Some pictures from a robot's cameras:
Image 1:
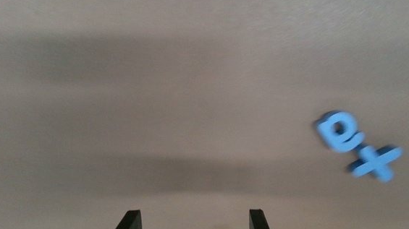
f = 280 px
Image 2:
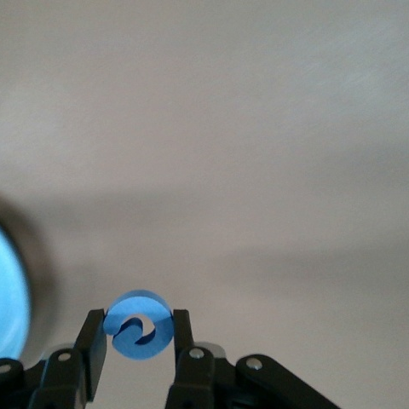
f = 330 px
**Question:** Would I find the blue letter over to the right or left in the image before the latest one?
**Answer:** right

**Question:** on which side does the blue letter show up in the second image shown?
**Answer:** left

